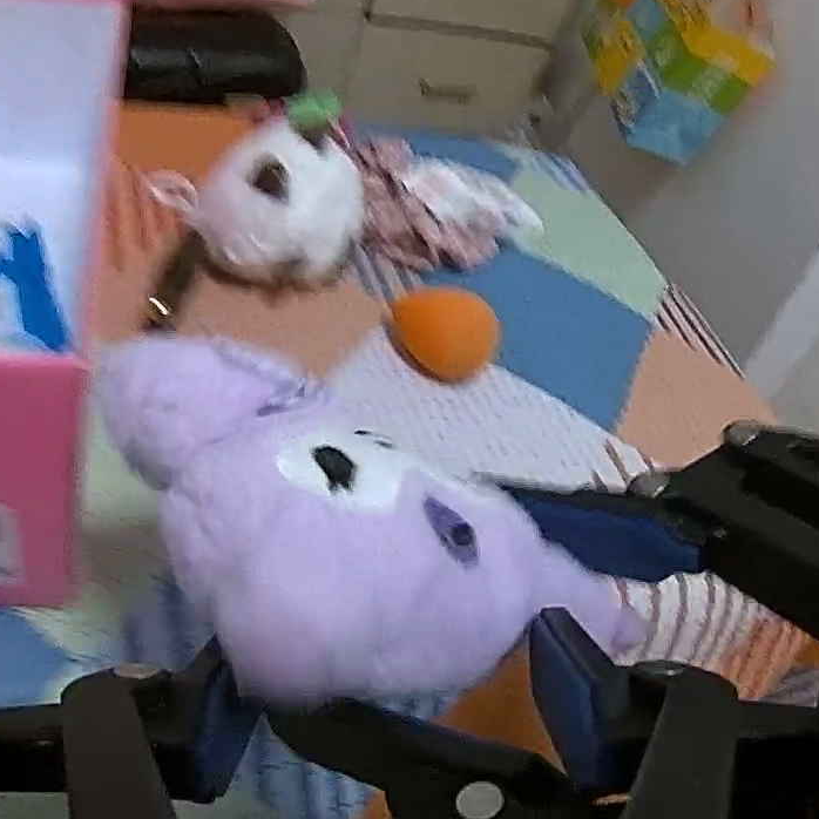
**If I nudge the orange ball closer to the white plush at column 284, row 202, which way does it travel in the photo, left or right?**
left

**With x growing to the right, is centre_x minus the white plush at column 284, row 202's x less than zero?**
no

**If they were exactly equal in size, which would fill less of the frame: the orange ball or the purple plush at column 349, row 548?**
the orange ball

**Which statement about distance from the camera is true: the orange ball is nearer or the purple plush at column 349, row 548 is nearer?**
the purple plush is nearer

